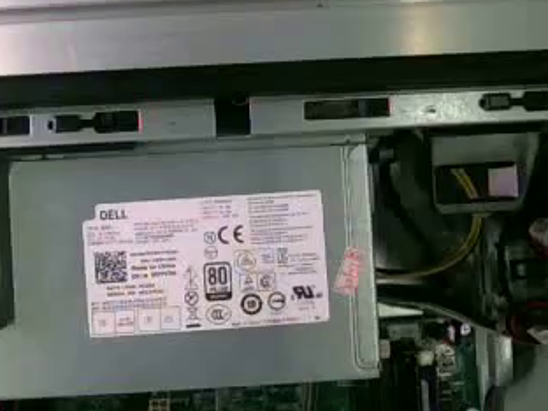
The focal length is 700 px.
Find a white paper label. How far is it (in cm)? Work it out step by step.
Position in the image: (208, 262)
Endpoints: (84, 271), (325, 256)
Span in the image = √((325 - 84)² + (271 - 256)²) = 241 px
Actual span ≈ 7.7 cm
Distance = focal length · actual span / span in the image = 700 · 7.7 / 241 = 22.4 cm
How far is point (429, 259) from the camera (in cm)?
37.7
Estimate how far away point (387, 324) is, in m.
0.37
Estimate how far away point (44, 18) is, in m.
0.39
